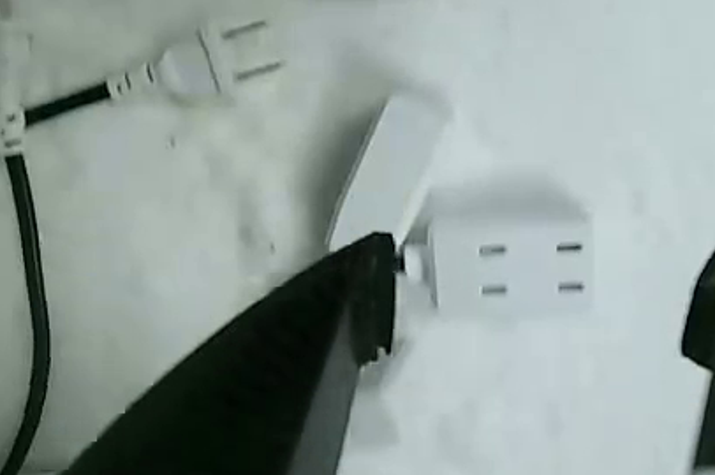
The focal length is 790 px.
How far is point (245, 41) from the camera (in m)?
0.230
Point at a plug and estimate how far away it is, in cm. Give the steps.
Location: (210, 62)
Endpoints: (141, 92), (268, 41)
Span in pixels = √((268 - 141)² + (92 - 41)²) = 137 px
Actual span ≈ 4.0 cm
Distance = focal length × actual span / span in pixels = 790 × 4.0 / 137 = 23.1 cm
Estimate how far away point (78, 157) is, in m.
0.237
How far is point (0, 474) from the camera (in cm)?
24.7
